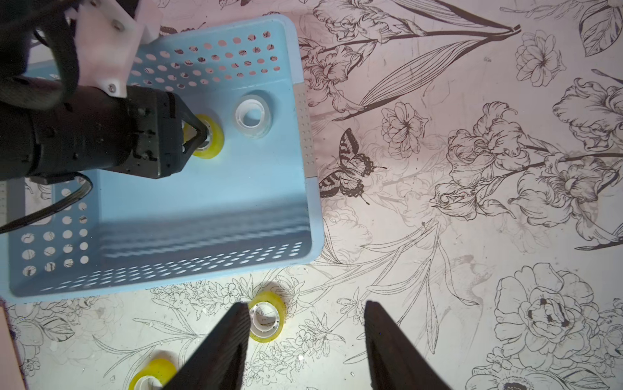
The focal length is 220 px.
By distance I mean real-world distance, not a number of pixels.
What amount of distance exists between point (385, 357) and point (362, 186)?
0.205 metres

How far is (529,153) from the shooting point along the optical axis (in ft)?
0.832

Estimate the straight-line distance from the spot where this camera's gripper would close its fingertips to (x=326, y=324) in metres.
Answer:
0.186

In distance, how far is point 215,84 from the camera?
10.66 inches

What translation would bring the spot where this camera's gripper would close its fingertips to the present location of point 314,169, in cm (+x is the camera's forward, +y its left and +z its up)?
(9.0, -0.6, 6.9)

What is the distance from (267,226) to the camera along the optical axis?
266 mm

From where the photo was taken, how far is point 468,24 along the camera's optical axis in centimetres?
27.1

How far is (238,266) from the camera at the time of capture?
0.610ft

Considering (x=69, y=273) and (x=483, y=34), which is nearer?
(x=69, y=273)

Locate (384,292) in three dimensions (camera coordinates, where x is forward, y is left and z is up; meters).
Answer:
(0.253, -0.090, -0.109)

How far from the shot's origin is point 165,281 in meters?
0.186

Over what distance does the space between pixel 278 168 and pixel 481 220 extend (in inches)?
9.59

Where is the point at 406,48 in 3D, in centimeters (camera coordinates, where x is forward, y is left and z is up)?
(27.5, -12.6, 16.8)

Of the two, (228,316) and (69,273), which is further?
(69,273)

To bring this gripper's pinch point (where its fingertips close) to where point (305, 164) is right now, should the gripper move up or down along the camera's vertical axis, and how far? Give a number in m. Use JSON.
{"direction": "up", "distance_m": 0.072}

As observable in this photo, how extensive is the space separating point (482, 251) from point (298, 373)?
0.249 metres

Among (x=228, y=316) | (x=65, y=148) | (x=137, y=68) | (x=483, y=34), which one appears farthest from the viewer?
(x=483, y=34)

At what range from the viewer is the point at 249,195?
0.271 m

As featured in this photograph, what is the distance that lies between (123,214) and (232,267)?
20.0 cm

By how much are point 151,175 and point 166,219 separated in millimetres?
124

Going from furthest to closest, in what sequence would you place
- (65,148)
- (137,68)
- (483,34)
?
1. (483,34)
2. (137,68)
3. (65,148)

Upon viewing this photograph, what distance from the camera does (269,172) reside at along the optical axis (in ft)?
0.892

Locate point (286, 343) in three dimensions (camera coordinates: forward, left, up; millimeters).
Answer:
(256, 24, -165)

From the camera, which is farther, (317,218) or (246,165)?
(246,165)

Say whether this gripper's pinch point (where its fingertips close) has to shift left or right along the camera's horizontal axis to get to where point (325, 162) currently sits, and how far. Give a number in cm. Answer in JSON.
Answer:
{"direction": "right", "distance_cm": 2.3}

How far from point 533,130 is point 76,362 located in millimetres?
613

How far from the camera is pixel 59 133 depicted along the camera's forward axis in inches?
4.69
